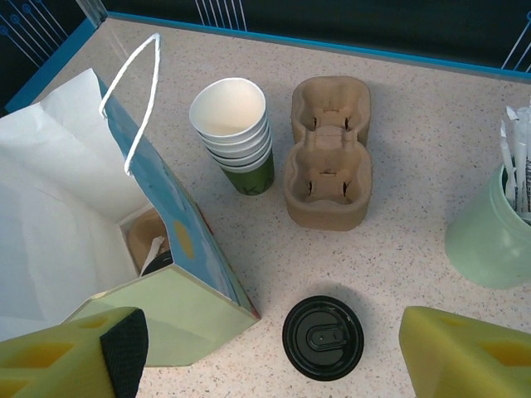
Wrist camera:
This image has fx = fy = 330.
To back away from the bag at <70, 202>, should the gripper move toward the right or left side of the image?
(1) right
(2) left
(1)
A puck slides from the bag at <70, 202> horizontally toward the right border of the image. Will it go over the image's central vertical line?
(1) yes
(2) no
(1)
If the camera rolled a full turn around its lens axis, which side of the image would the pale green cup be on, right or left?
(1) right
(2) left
(1)
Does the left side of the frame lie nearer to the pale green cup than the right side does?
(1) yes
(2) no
(2)
